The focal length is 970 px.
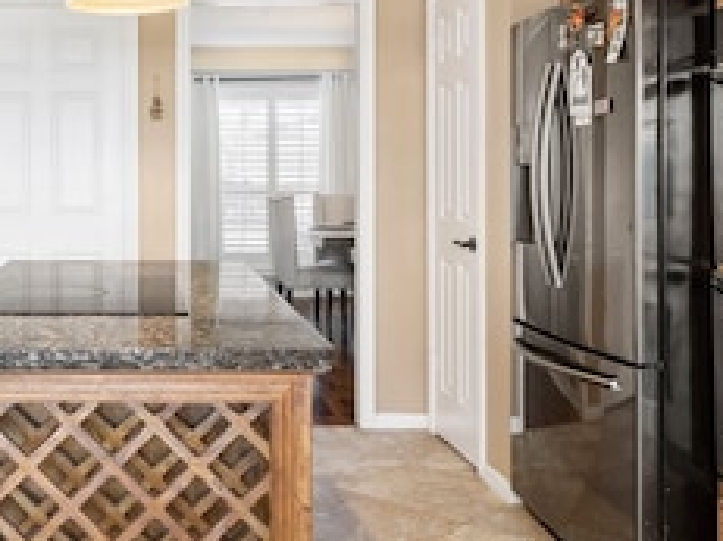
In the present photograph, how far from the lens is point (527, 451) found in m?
3.66

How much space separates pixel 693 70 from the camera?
2885 millimetres

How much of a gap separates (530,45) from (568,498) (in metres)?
1.48

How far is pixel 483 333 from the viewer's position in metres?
4.15

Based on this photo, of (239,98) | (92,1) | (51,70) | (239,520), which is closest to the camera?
(239,520)

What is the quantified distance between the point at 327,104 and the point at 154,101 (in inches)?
171

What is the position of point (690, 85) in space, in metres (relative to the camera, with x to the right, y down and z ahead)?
(0.85, -0.51, 2.89)

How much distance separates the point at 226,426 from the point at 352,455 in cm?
246

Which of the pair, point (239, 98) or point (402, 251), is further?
point (239, 98)

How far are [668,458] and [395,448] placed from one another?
5.71ft

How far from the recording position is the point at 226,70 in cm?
854

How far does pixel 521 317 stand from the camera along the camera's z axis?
12.0 feet

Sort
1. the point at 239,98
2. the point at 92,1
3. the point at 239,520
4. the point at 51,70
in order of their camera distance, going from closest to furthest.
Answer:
the point at 239,520 → the point at 92,1 → the point at 51,70 → the point at 239,98

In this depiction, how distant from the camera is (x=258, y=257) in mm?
8916

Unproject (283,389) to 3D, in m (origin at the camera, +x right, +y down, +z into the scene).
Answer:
(-0.16, 0.23, 1.91)

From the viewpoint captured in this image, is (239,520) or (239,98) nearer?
(239,520)

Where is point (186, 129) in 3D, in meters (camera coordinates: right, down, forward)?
(-0.86, -0.69, 4.68)

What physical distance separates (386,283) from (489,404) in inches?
36.7

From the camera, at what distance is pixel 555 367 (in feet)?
11.1

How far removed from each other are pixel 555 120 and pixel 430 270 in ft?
5.28

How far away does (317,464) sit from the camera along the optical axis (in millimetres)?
4197

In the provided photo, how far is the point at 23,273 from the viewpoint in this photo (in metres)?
2.96
